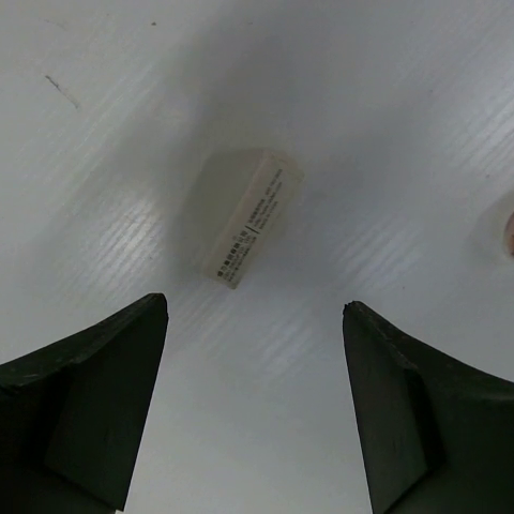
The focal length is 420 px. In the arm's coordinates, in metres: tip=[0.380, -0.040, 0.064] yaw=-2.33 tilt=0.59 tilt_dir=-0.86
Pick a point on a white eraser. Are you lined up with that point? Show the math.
White eraser: at (263, 179)
Spot straight below the gripper: (250, 266)
Offset right in the picture ≈ 0.005 m
Offset up in the picture ≈ 0.043 m
Picture right, in the arm's axes = (cos(yaw), sin(yaw)) = (cos(-2.33), sin(-2.33)) = (-0.688, -0.725)
Picture up, in the arm's axes = (-sin(yaw), cos(yaw)) = (0.725, -0.688)
Move = offset right · picture right + offset up · picture up = 0.005 · (-0.688, -0.725) + 0.043 · (0.725, -0.688) = (0.028, -0.033) m
Target = tip + move = (0.380, -0.040) + (0.028, -0.033) = (0.408, -0.073) m
Length of the move = √(0.028² + (-0.033)²) = 0.043 m
Lined up (within 0.02 m)? 0.043 ≥ 0.02, so no
